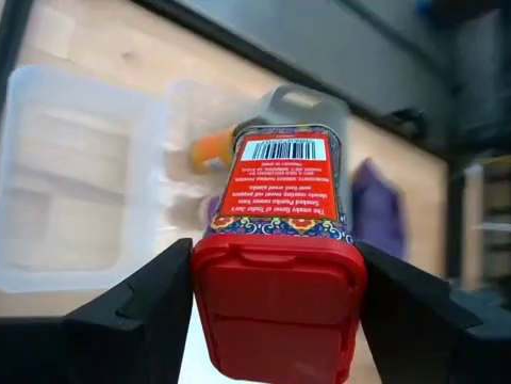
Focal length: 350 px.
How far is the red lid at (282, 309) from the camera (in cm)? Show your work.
Real size ~ 4.2 cm
Edge pixels: (198, 307), (357, 311)
Size in the image = sqrt((357 - 198)**2 + (311 - 307)**2) = 159 px
Distance from the camera = focal length * real size / size in the image = 350 * 4.2 / 159 = 9.2 cm
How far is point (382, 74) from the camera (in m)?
2.10
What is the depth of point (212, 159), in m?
0.39
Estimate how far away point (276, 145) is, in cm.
12.7
